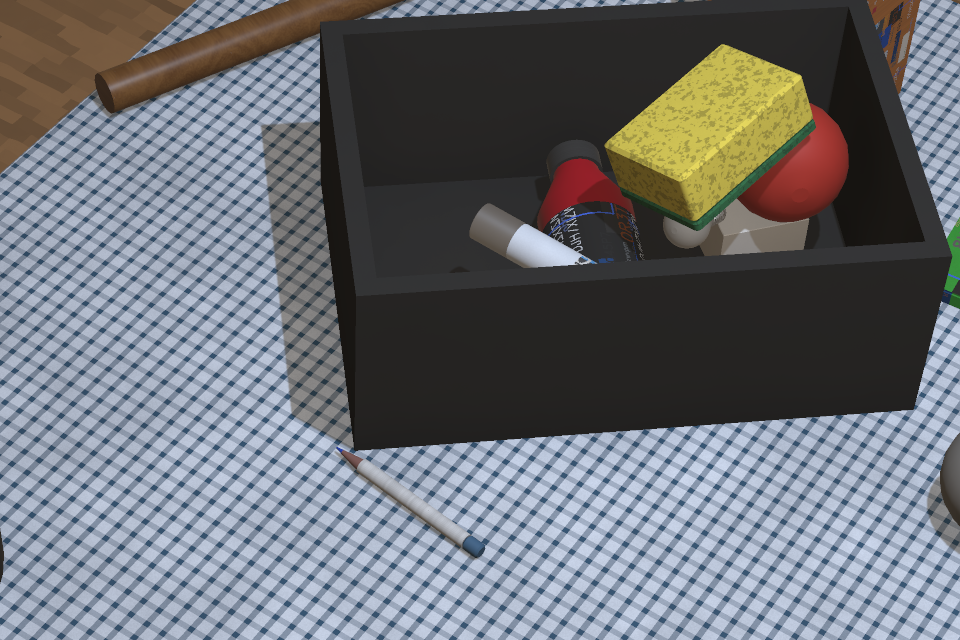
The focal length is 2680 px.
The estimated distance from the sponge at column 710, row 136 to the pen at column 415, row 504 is 24 centimeters.
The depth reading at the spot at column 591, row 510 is 138 centimeters.
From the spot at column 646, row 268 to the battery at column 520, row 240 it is 10 centimeters.
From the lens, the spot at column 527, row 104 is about 149 centimeters away.
